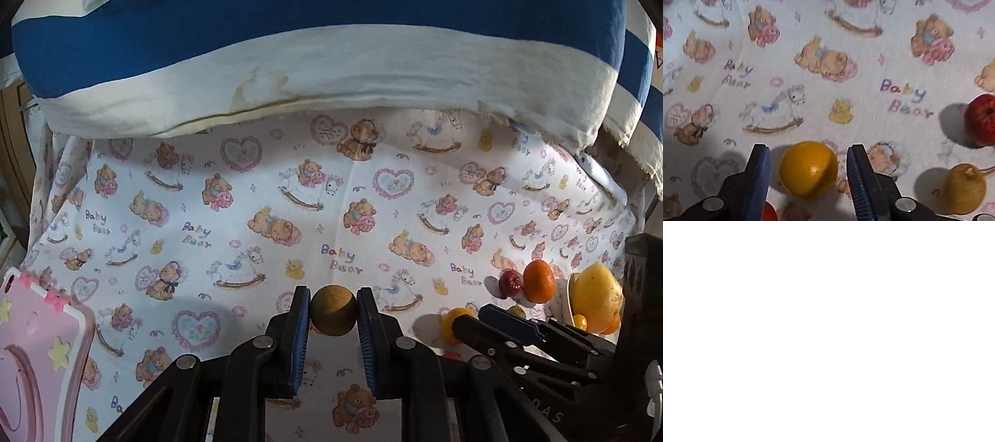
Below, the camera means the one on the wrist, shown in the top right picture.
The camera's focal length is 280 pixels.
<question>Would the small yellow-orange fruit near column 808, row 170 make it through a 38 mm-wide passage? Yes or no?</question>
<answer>yes</answer>
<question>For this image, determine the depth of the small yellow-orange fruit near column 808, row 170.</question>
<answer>roughly 121 mm</answer>
